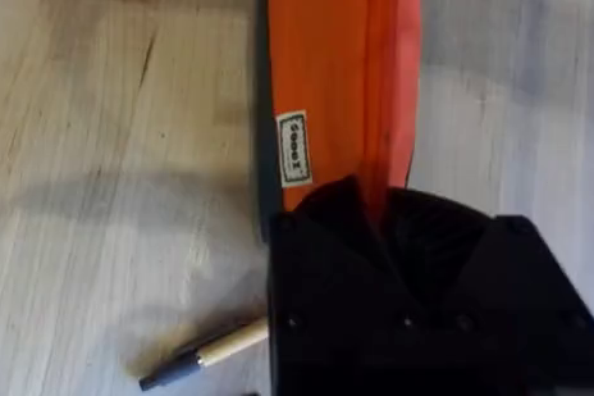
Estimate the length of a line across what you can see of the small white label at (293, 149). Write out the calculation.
Actual size ≈ 3.7 cm
Edge pixels: (290, 112), (296, 186)
Size in pixels = √((296 − 290)² + (186 − 112)²) = 74 px
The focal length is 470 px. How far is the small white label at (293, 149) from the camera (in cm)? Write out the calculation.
Distance = focal length × actual size / size in pixels = 470 × 3.7 / 74 = 23.5 cm
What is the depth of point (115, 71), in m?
0.272
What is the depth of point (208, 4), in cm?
28.7
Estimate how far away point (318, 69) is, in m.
0.219
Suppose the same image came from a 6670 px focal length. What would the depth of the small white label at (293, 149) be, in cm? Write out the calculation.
Distance = focal length × actual size / size in pixels = 6670 × 3.7 / 74 = 333.5 cm
